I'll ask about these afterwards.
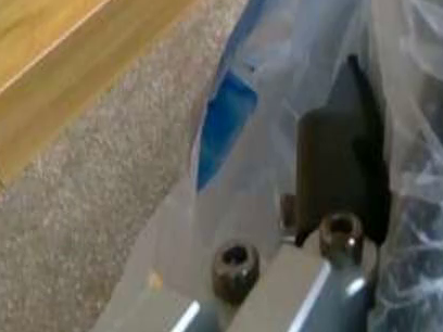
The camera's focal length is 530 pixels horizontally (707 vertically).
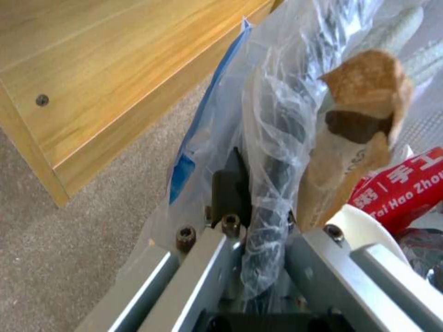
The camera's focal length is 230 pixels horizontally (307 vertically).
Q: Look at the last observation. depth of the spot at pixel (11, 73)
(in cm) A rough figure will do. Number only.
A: 33
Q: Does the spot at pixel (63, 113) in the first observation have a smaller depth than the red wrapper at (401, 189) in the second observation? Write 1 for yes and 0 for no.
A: 0
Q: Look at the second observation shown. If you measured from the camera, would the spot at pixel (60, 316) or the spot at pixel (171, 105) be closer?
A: spot at pixel (60, 316)
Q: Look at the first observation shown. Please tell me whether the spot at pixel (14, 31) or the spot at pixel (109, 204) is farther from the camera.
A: spot at pixel (109, 204)
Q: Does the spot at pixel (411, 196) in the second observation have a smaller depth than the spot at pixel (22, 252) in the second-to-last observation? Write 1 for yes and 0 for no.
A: 1
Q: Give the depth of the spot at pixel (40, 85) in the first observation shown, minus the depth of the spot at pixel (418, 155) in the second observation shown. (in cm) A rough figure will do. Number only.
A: 14
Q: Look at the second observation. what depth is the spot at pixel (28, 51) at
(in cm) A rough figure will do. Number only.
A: 35
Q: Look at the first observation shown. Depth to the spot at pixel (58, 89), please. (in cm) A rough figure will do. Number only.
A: 35
